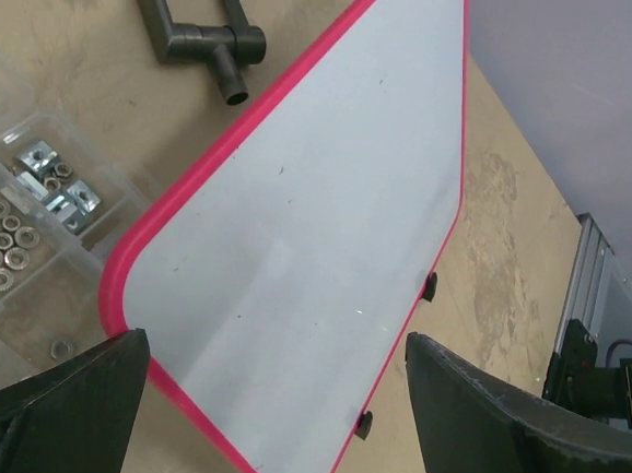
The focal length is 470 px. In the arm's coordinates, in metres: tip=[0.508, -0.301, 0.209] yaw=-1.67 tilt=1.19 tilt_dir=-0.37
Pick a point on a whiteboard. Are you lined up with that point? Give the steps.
Whiteboard: pixel (267, 270)
Spot straight below the gripper: (210, 353)
Offset right in the image ≈ 0.025 m
Offset up in the image ≈ 0.038 m
Image right, in the arm's axes = (cos(yaw), sin(yaw)) = (cos(-1.67), sin(-1.67)) = (-0.099, -0.995)
Image up, in the arm's axes = (-sin(yaw), cos(yaw)) = (0.995, -0.099)
Move = offset right × image right + offset up × image up = 0.025 × (-0.099, -0.995) + 0.038 × (0.995, -0.099) = (0.035, -0.029) m
New position = tip + move = (0.508, -0.301) + (0.035, -0.029) = (0.543, -0.330) m
Distance to move = √(0.035² + (-0.029)²) = 0.045 m
Lined up (within 0.02 m)? 0.045 ≥ 0.02, so no
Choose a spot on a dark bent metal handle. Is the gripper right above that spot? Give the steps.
Dark bent metal handle: pixel (229, 46)
Spot straight below the gripper: (210, 353)
Offset right in the image ≈ 0.049 m
Offset up in the image ≈ 0.247 m
Image right, in the arm's axes = (cos(yaw), sin(yaw)) = (cos(-1.67), sin(-1.67)) = (-0.099, -0.995)
Image up, in the arm's axes = (-sin(yaw), cos(yaw)) = (0.995, -0.099)
Move = offset right × image right + offset up × image up = 0.049 × (-0.099, -0.995) + 0.247 × (0.995, -0.099) = (0.241, -0.073) m
New position = tip + move = (0.508, -0.301) + (0.241, -0.073) = (0.749, -0.374) m
Distance to move = √(0.241² + (-0.073)²) = 0.252 m
Lined up (within 0.02 m)? 0.252 ≥ 0.02, so no
